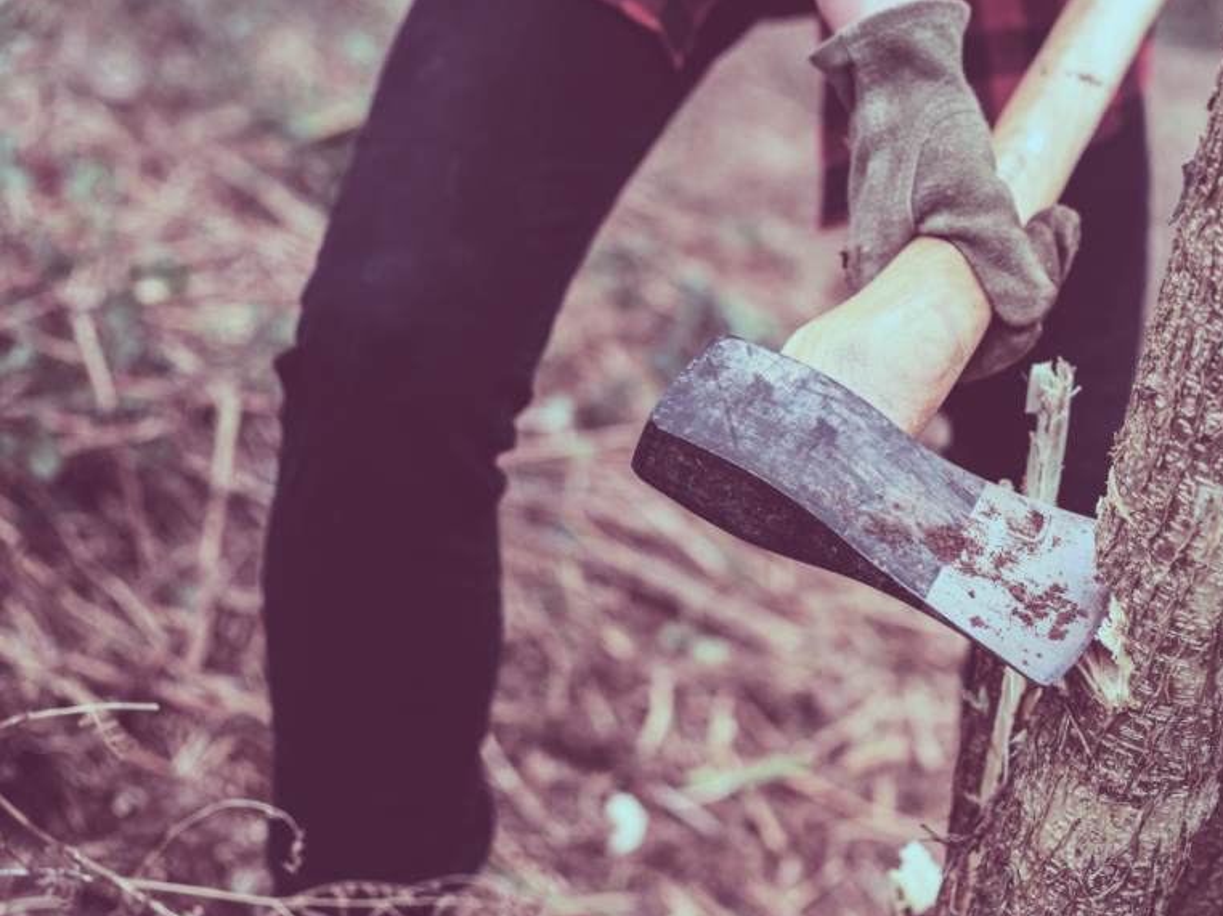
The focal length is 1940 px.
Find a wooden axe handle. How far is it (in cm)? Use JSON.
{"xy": [1034, 164], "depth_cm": 107.8}
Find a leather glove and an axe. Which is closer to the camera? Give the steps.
Leather glove: pixel (939, 172), depth ≈ 101.6 cm
Axe: pixel (870, 430), depth ≈ 90.2 cm
Comparison: 90.2 < 101.6
Answer: axe
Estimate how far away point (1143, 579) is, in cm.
90.8
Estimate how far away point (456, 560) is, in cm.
111.1
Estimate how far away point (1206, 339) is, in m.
0.876
